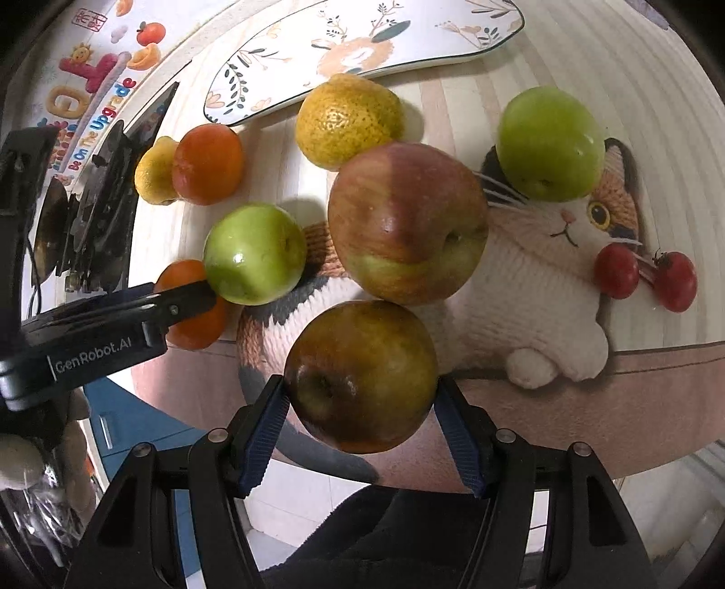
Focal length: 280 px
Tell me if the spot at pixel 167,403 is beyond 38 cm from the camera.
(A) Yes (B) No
(B) No
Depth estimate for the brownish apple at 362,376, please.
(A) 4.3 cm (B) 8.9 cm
(B) 8.9 cm
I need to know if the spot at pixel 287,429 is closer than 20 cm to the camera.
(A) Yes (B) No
(A) Yes
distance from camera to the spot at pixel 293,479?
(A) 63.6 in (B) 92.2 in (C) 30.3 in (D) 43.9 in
(D) 43.9 in
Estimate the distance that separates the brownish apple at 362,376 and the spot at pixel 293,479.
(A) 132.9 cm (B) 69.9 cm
(A) 132.9 cm
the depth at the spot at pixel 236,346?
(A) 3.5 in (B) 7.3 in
(B) 7.3 in
